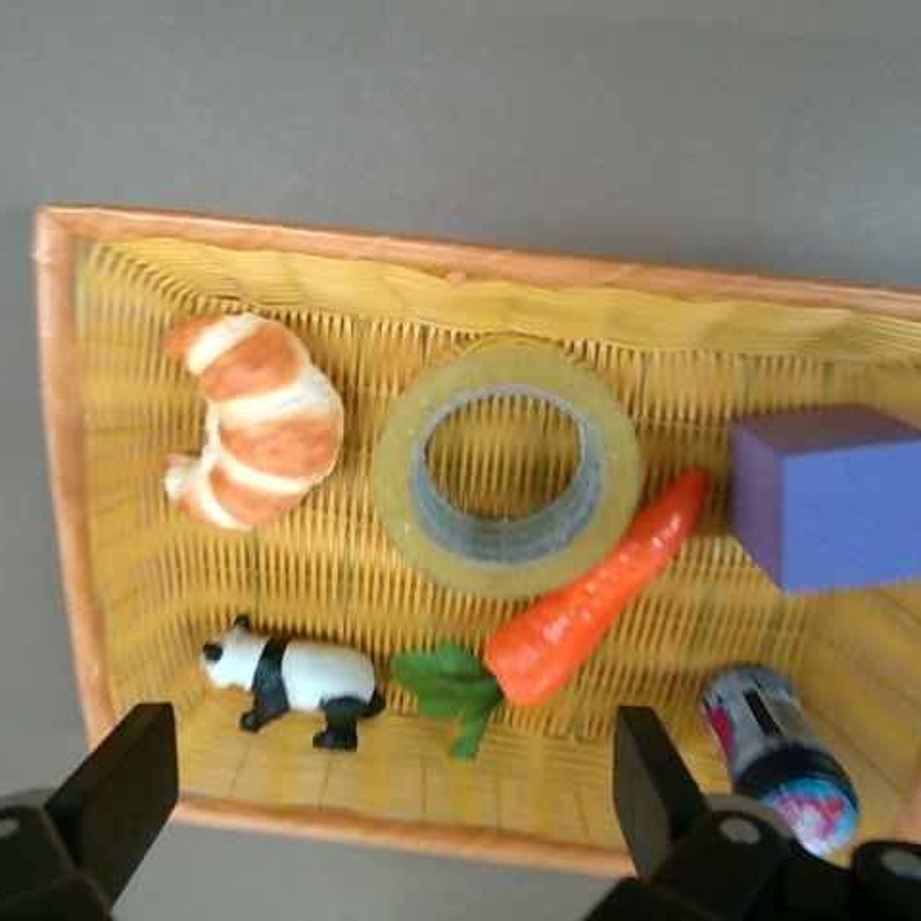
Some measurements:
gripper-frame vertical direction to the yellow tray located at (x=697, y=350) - up
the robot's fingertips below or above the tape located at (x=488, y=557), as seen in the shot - below
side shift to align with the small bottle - right: 15.7 cm
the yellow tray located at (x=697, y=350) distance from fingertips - 24.4 cm
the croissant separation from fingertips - 17.6 cm
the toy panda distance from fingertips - 21.2 cm
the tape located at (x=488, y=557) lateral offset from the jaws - right: 3.1 cm
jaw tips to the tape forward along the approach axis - 16.9 cm
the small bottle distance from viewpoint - 31.8 cm
